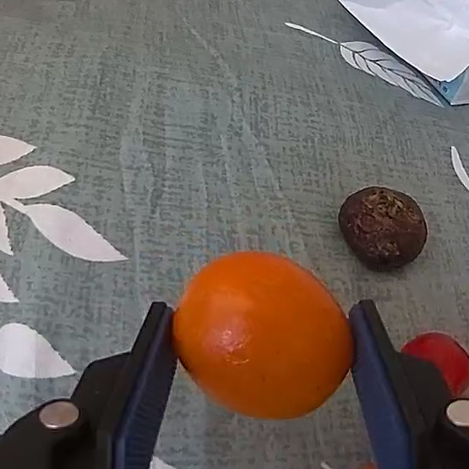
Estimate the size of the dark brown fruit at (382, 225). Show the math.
Physical size ≈ 3.8 cm
Opposite edges: (362, 188), (405, 266)
Apparent size = √((405 − 362)² + (266 − 188)²) = 89 px
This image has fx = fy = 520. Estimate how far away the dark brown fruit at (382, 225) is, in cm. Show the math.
Distance = focal length × physical size ÷ apparent size = 520 × 3.8 ÷ 89 = 22.2 cm
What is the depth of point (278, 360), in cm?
10.2
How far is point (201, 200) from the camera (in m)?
0.216
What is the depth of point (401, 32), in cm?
30.4
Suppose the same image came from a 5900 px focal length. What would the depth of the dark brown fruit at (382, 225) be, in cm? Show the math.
Distance = focal length × physical size ÷ apparent size = 5900 × 3.8 ÷ 89 = 251.9 cm
